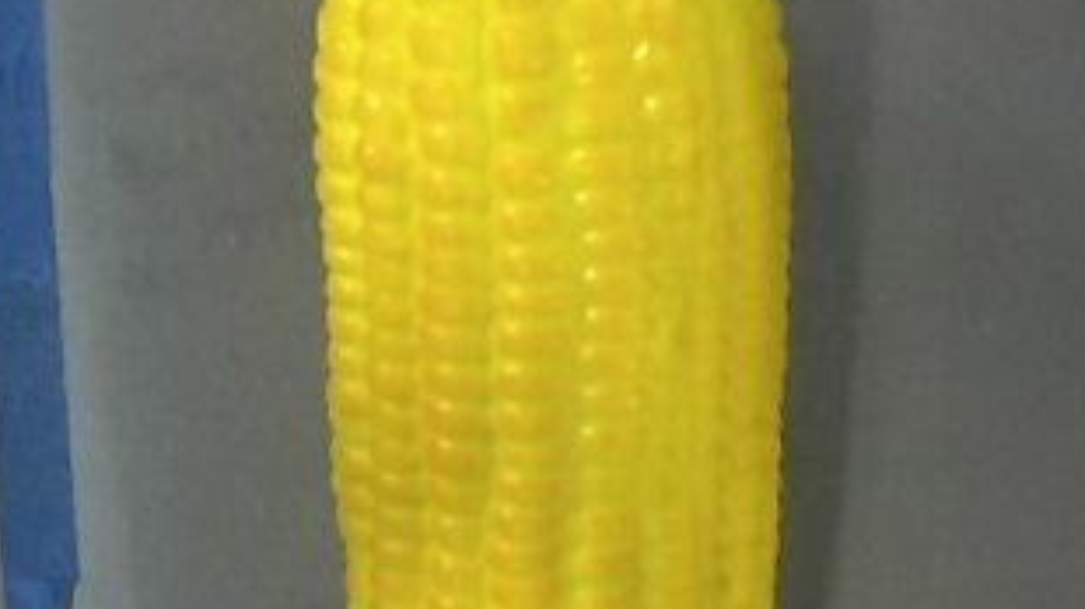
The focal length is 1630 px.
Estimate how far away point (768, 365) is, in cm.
17.8
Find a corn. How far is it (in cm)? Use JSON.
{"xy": [554, 155], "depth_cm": 16.2}
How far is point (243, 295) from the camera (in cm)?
20.8
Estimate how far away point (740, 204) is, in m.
0.169
